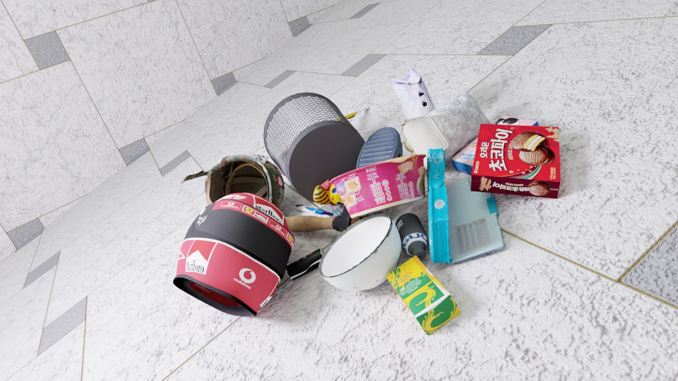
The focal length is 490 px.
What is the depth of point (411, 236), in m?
0.82
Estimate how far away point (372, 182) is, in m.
0.83
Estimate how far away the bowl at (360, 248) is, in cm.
82.7
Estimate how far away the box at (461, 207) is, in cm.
82.8
